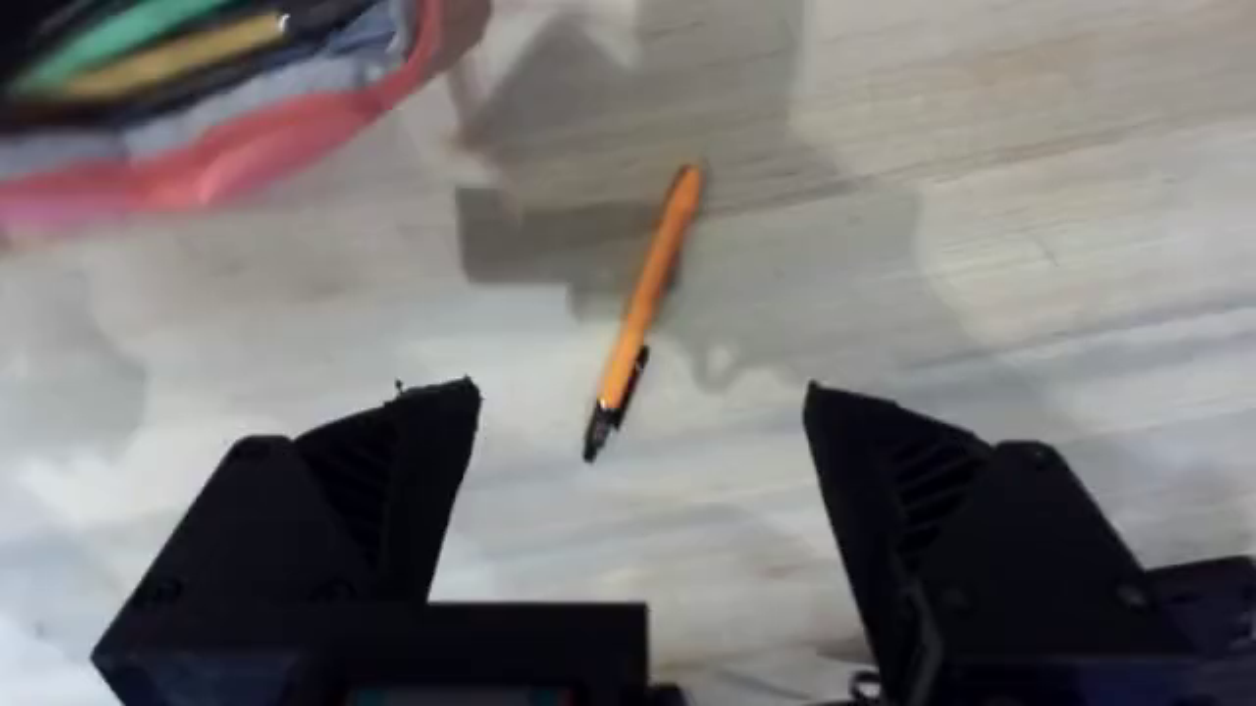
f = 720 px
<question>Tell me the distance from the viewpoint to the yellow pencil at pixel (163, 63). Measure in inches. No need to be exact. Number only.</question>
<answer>9</answer>
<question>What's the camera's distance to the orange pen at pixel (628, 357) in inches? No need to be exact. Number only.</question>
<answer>13</answer>
